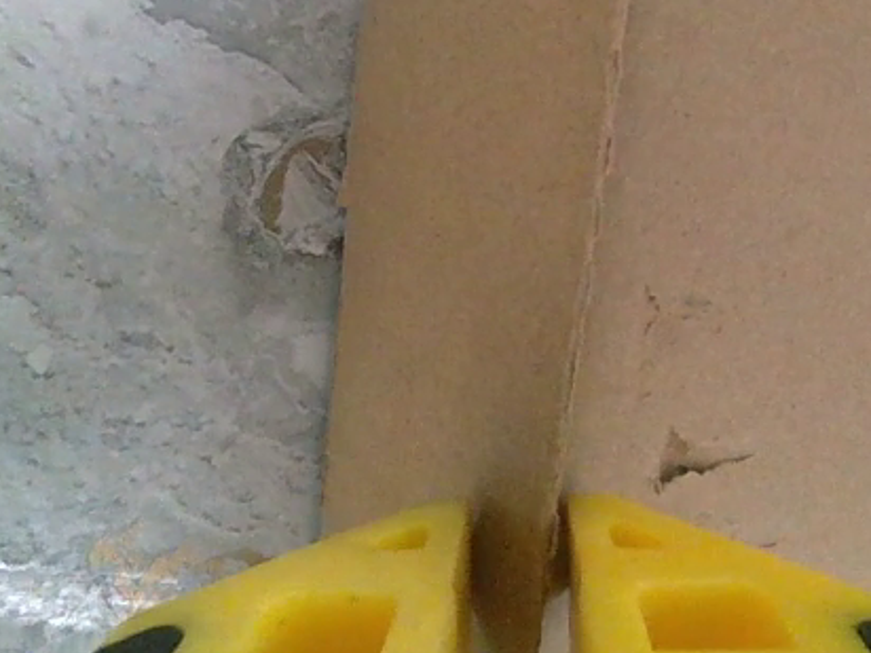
Q: From fingertips to the paper box at (755, 180), what's the distance? Give it in mm.
A: 49 mm from the fingertips.
